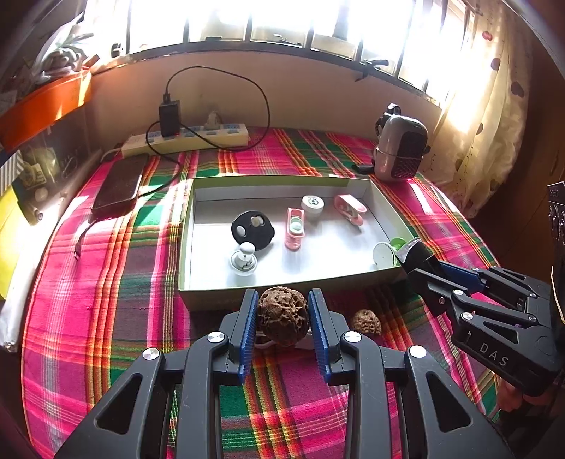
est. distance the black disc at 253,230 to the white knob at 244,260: 40 mm
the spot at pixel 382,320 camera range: 182 mm
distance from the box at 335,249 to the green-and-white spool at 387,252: 57 mm
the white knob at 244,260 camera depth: 183 mm
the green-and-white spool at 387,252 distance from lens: 205 mm
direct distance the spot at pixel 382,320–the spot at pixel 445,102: 810 mm
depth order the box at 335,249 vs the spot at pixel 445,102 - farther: The spot at pixel 445,102
